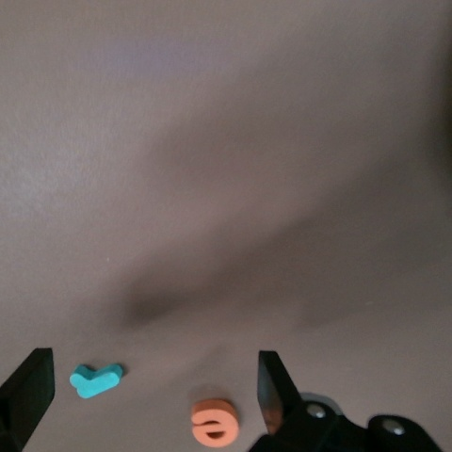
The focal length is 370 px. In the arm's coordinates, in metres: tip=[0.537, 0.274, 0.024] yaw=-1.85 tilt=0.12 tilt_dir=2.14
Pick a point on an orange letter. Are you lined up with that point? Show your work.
Orange letter: at (213, 416)
Where the gripper would land: (166, 329)
Error right in the image ~ 0.025 m
Error up in the image ~ -0.048 m
Image right, in the arm's axes = (cos(yaw), sin(yaw)) = (cos(-1.85), sin(-1.85)) = (-0.276, -0.961)
Image up, in the arm's axes = (-sin(yaw), cos(yaw)) = (0.961, -0.276)
Move = error right * image right + error up * image up = 0.025 * (-0.276, -0.961) + (-0.048) * (0.961, -0.276) = (-0.053, -0.011) m
Target = tip + move = (0.537, 0.274) + (-0.053, -0.011) = (0.484, 0.263) m
Distance to move = sqrt((-0.053)**2 + (-0.011)**2) = 0.054 m
Lined up (within 0.02 m)? 0.054 >= 0.02, so no
